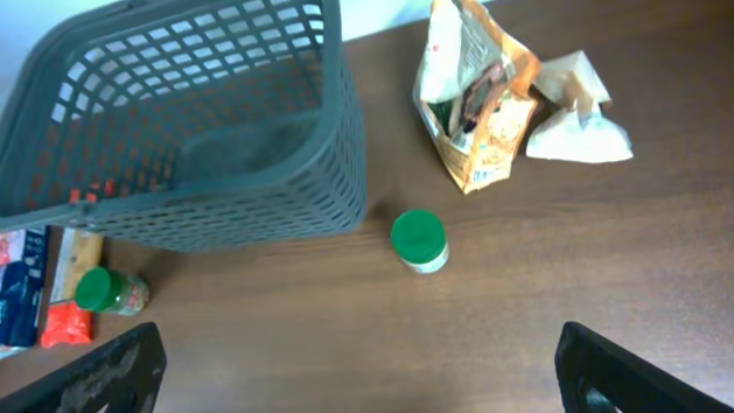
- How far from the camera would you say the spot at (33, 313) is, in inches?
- I'd estimate 26.7 in.
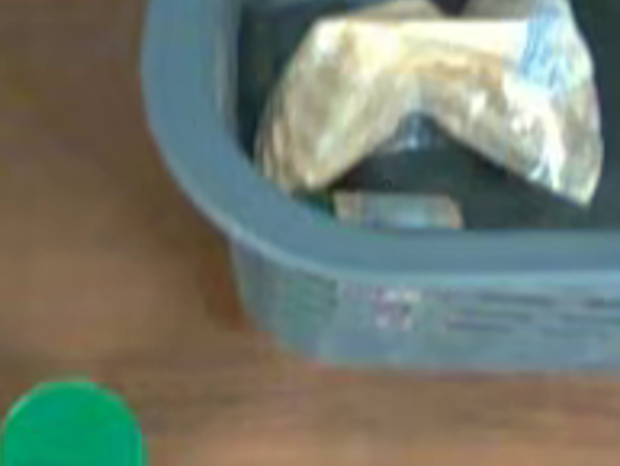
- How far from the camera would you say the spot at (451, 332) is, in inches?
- I'd estimate 16.9 in.
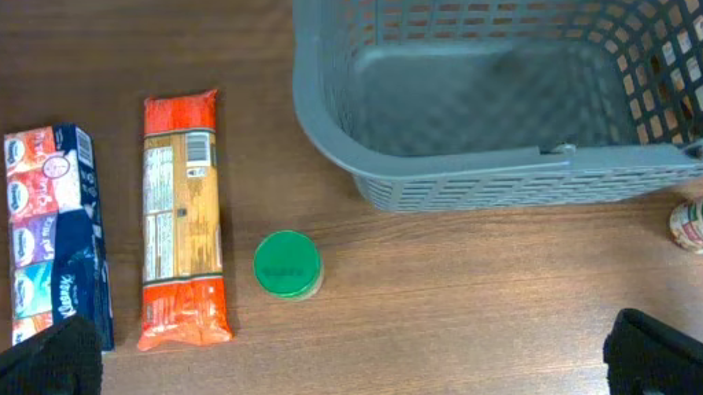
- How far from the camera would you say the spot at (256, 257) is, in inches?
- I'd estimate 18.0 in.
